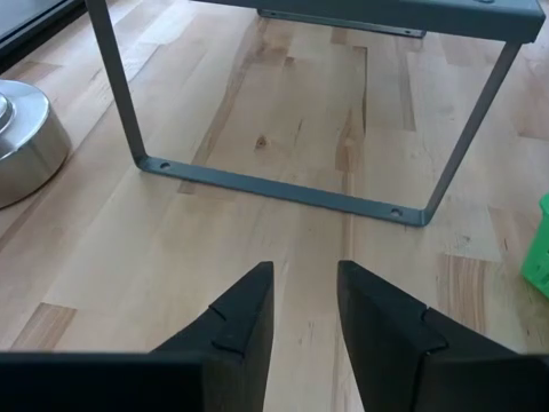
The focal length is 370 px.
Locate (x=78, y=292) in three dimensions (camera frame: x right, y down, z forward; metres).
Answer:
(-0.112, 0.049, 0.210)

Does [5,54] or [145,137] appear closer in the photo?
[145,137]

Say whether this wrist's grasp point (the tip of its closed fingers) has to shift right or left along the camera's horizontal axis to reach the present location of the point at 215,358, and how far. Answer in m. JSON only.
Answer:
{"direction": "left", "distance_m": 0.016}

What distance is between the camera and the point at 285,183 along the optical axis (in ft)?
0.889

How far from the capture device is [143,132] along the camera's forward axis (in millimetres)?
311

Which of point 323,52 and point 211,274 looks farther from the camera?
point 323,52

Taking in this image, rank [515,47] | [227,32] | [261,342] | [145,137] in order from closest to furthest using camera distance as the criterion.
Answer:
[261,342] → [515,47] → [145,137] → [227,32]

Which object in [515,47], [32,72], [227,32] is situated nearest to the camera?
[515,47]

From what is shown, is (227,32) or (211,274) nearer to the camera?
(211,274)

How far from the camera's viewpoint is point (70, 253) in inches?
8.97

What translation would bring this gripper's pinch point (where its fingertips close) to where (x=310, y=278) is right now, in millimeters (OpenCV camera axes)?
(11, 23, 110)

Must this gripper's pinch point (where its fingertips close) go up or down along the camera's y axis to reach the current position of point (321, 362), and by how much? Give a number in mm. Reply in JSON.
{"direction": "down", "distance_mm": 59}

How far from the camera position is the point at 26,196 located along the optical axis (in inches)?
10.20

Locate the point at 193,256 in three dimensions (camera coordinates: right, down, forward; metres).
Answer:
(-0.050, 0.031, 0.228)

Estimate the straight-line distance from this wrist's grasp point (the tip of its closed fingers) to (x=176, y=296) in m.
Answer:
0.124

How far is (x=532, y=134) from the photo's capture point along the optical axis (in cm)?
32.2

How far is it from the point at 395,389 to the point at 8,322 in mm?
212

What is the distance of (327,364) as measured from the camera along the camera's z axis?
0.186 metres

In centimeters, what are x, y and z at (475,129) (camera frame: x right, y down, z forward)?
(10.7, -4.1, 19.8)

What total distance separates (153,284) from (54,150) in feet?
0.452

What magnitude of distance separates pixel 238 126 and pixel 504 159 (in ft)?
0.723

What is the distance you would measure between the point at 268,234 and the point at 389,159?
122 millimetres

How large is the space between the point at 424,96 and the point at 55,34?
41.7 centimetres

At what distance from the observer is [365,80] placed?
376mm

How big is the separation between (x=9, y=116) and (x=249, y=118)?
0.583 feet

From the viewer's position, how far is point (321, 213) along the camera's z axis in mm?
254

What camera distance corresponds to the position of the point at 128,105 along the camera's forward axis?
246 millimetres
